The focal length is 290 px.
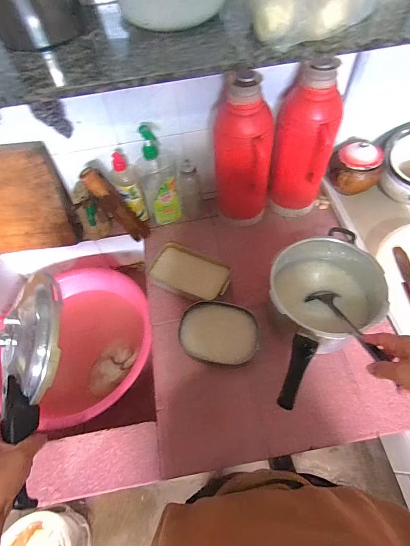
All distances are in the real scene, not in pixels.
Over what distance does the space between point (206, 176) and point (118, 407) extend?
25.34 inches

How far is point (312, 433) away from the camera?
54.6 cm

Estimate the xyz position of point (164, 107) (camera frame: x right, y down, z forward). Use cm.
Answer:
(-9.1, -37.2, 65.6)

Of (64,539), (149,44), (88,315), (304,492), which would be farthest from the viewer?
(64,539)

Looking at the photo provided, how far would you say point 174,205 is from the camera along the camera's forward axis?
2.553ft

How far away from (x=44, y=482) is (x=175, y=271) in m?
0.485

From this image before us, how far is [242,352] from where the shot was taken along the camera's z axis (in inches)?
24.27

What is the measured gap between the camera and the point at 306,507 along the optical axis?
308 mm

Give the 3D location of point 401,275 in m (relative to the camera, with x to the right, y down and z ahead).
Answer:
(0.447, 0.005, 0.665)

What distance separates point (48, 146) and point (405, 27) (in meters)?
0.709

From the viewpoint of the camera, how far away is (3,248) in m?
0.766

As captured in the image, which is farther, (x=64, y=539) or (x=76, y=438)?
(x=64, y=539)

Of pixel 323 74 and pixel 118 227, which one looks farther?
pixel 118 227

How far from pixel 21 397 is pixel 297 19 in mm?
653

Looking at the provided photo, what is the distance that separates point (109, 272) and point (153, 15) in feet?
2.271

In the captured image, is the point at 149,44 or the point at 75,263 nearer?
the point at 149,44

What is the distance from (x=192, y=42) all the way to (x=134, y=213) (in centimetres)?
43.4

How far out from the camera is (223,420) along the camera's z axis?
57.9 centimetres

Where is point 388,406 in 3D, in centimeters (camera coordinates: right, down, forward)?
(35.2, 25.6, 56.2)

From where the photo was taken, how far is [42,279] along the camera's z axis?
47.9 cm

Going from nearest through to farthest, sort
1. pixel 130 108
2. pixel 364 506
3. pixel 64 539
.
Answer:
1. pixel 364 506
2. pixel 130 108
3. pixel 64 539

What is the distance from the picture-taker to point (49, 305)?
0.442 metres

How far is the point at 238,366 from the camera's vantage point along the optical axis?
0.611m
